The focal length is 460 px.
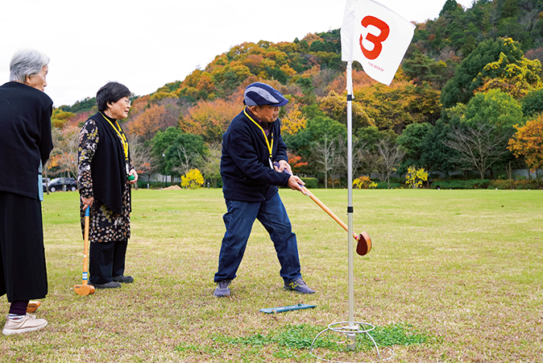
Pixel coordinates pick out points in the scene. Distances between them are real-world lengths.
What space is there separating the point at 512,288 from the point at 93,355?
3.87 m

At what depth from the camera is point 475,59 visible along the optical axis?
52.9m

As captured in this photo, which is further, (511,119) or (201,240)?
(511,119)

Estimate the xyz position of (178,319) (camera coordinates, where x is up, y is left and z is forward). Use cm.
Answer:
(-109, 74, 365)

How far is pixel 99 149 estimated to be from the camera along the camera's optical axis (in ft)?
16.0

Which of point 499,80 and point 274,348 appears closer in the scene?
point 274,348

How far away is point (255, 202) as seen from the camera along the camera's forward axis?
4577 mm

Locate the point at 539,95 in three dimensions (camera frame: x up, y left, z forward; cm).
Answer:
(781, -2440, 4302)

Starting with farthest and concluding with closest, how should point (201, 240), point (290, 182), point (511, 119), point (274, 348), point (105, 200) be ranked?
point (511, 119)
point (201, 240)
point (105, 200)
point (290, 182)
point (274, 348)

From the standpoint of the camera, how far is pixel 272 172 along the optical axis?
4281 millimetres

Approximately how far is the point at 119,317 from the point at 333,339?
1729 mm

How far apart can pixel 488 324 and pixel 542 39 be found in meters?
70.2

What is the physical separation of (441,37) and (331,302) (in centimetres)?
7628

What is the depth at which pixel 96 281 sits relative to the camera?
480cm

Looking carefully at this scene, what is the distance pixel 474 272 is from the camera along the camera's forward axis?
5.45 m

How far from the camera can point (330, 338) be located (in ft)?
10.3

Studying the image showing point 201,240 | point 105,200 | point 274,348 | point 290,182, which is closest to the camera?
point 274,348

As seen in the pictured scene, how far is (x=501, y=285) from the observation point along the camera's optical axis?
15.4 ft

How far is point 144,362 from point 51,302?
1961 mm

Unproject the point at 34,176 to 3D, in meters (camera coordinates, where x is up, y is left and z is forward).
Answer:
(0.04, 1.82, 3.51)

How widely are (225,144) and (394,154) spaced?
148 ft

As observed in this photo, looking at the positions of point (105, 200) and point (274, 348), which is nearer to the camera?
point (274, 348)

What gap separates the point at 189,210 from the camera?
16217 millimetres
